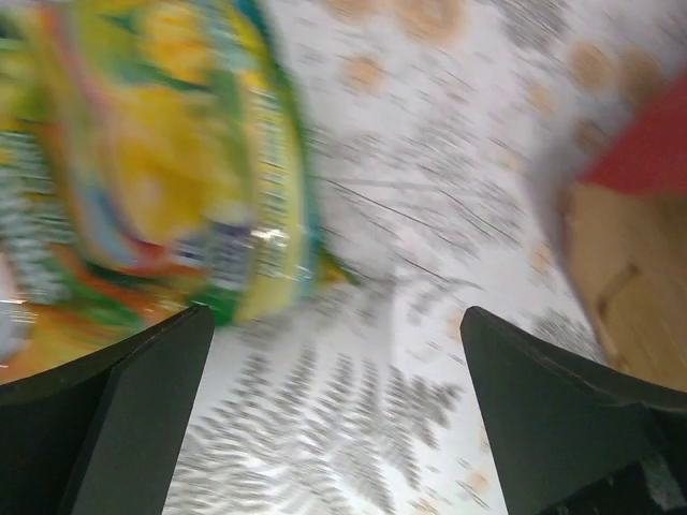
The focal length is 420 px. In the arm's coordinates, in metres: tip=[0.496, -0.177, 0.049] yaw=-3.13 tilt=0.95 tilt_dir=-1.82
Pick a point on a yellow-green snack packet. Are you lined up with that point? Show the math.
Yellow-green snack packet: at (161, 161)
Going straight down, the gripper lands at: (307, 307)
Error right in the image ≈ -0.058 m
Error up in the image ≈ 0.052 m
Image right, in the arm's axes = (cos(yaw), sin(yaw)) = (cos(-3.13), sin(-3.13)) = (-1.000, -0.012)
Image up, in the arm's axes = (-sin(yaw), cos(yaw)) = (0.012, -1.000)
Move = error right · image right + error up · image up = -0.058 · (-1.000, -0.012) + 0.052 · (0.012, -1.000) = (0.059, -0.051) m
Goal = tip + move = (0.496, -0.177) + (0.059, -0.051) = (0.555, -0.228) m
Length of the move = √(0.059² + (-0.051)²) = 0.078 m
Lined up (within 0.02 m)? 0.078 ≥ 0.02, so no
